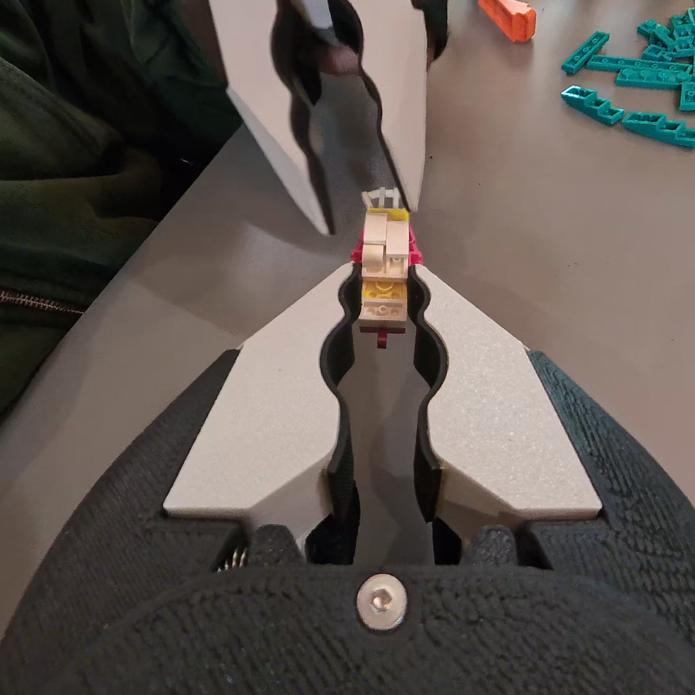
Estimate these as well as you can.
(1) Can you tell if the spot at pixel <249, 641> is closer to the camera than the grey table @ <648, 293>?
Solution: yes
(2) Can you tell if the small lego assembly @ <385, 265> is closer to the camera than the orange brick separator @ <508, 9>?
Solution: yes
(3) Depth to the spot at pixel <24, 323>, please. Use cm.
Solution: approx. 22.7 centimetres
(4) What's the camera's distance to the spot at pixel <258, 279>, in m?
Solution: approx. 0.216 metres
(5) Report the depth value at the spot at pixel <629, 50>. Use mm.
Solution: approx. 199 millimetres
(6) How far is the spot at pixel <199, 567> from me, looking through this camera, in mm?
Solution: approx. 63 millimetres
